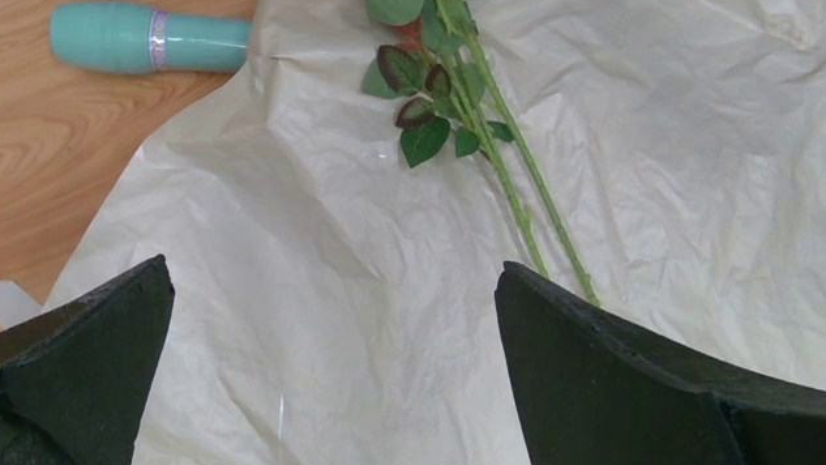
1. is a 26 mm opening between the fingers too small for the teal tube?
Yes.
2. Would moving the teal tube left or right bring it to the horizontal centre of the image?
Right.
